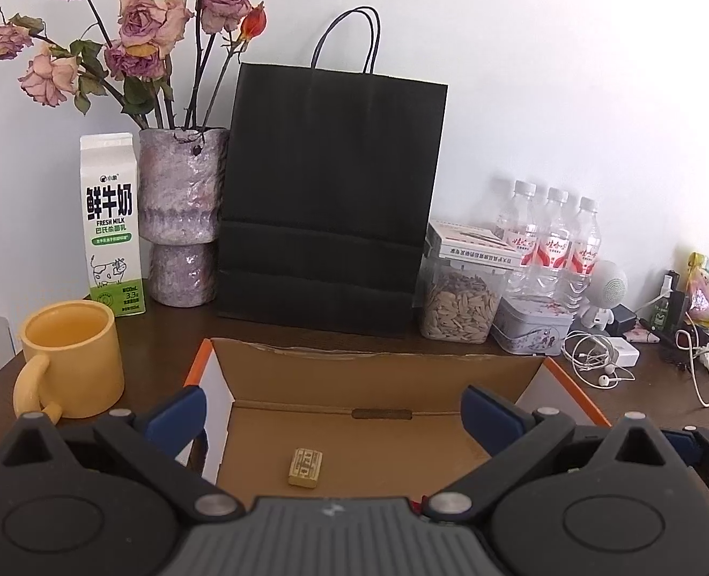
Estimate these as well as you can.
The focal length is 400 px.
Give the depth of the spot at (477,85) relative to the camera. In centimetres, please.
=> 52.0cm
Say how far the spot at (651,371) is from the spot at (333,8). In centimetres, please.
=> 74.2cm
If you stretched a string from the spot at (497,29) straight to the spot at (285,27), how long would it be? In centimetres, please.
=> 31.5cm
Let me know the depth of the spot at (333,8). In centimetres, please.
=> 47.2cm
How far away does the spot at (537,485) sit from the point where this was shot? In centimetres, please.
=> 5.8cm
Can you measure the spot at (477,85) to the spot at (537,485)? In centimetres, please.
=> 59.0cm
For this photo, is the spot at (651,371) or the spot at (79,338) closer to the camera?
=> the spot at (79,338)
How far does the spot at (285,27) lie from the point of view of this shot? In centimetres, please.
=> 47.9cm
